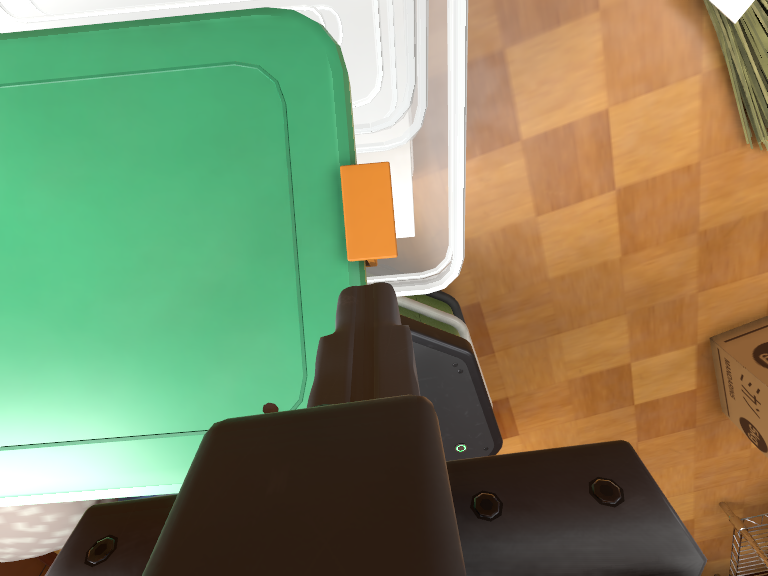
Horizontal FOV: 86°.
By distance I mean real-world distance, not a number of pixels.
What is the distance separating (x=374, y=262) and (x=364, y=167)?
5.1 cm

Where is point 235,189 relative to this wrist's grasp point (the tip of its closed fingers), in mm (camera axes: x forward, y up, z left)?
(63, 63, 75)

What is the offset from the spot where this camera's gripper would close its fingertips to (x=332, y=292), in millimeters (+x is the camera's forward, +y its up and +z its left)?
(60, 8, 22)

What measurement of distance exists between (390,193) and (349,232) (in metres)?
0.029

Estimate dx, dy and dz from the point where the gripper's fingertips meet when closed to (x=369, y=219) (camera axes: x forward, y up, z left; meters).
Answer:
(0.056, 0.046, 0.003)

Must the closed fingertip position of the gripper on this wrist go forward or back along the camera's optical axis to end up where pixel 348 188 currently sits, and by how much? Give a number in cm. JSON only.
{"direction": "forward", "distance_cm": 5.7}

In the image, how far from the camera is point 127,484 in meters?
0.217

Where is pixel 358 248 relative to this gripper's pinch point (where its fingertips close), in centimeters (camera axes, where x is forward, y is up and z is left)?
(5.5, 3.1, 0.8)

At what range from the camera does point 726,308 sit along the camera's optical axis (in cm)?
87.5

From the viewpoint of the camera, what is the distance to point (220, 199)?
221 mm

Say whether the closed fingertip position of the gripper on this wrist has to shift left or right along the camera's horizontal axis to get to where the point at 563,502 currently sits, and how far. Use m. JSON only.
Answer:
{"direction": "right", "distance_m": 0.031}

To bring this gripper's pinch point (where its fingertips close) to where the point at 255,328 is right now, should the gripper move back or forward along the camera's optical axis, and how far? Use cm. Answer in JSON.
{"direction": "forward", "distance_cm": 6.1}

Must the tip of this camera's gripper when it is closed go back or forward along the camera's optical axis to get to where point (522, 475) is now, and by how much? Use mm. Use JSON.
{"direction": "back", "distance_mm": 92}

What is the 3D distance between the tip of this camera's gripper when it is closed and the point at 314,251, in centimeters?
7.5

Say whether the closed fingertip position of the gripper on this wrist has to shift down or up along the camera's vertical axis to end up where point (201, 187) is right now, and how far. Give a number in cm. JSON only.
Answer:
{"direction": "up", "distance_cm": 6.4}

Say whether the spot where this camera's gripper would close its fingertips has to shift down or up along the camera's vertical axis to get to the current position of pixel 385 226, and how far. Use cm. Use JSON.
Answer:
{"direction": "up", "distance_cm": 4.2}

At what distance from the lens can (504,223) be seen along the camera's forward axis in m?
0.766

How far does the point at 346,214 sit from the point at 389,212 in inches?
0.87

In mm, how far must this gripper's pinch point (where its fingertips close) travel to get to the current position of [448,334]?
477

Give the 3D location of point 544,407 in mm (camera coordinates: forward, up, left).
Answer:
(1007, -290, -390)
